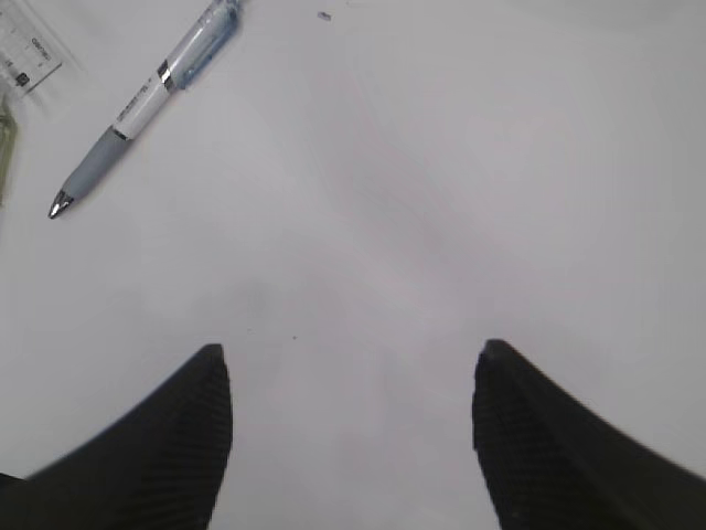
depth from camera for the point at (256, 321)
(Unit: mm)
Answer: 284
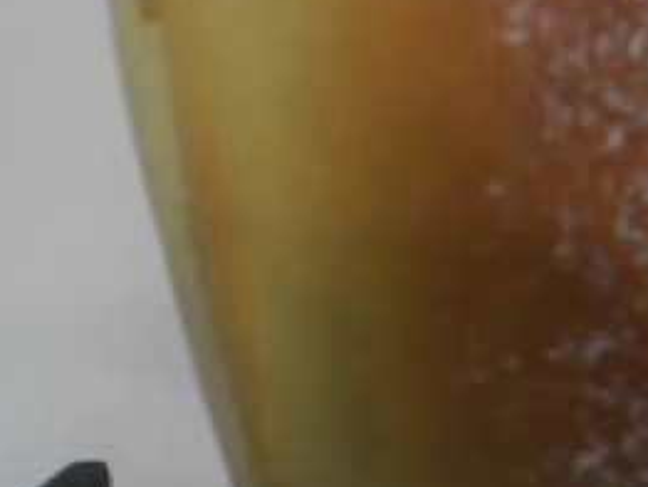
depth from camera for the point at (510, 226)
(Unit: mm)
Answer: 87
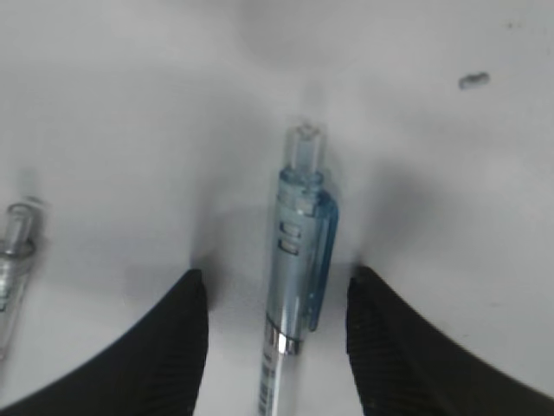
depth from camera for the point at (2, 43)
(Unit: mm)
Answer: 94
